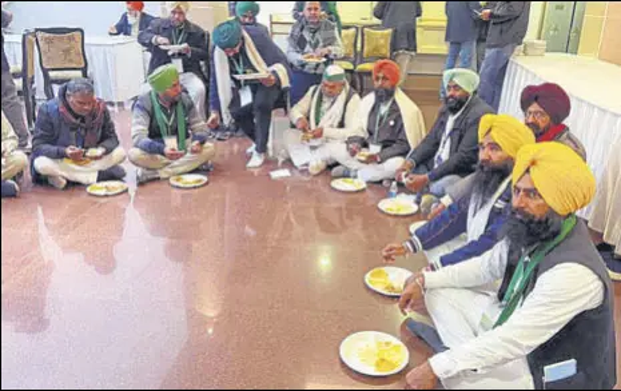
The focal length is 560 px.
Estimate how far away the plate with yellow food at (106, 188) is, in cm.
283.8
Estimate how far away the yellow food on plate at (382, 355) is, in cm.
148.8
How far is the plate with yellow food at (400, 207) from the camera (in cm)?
283.5
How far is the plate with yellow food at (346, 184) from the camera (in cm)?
317.0
